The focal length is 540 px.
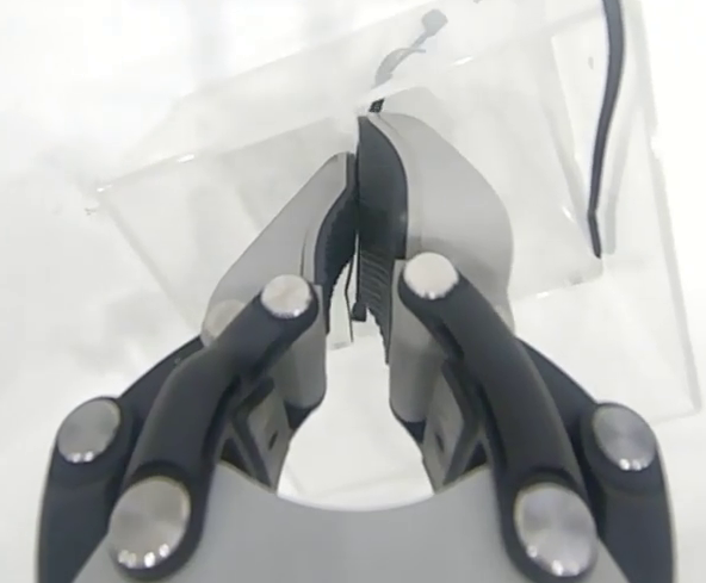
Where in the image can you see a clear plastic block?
(265, 135)

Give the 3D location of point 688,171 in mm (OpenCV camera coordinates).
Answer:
(88, -32, 133)

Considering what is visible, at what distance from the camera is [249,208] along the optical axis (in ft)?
0.472

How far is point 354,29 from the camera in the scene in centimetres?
11.2

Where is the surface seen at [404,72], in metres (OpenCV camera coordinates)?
(0.013, -0.052, 0.118)

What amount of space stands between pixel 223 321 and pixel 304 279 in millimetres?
14

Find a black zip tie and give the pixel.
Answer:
(605,97)

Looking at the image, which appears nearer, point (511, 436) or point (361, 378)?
point (511, 436)

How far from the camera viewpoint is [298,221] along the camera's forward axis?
10.1 centimetres

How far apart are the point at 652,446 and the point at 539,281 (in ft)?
0.285

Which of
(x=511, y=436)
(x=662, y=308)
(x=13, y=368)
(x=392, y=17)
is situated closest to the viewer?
(x=511, y=436)

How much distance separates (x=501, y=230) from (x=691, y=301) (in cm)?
10.4

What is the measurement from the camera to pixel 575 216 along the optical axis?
143mm

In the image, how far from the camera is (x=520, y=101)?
122 millimetres

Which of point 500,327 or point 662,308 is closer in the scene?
point 500,327

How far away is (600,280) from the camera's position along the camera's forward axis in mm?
157

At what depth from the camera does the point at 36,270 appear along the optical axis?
160 mm

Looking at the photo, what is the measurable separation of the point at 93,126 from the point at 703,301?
0.177 meters

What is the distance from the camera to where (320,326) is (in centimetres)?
8.7
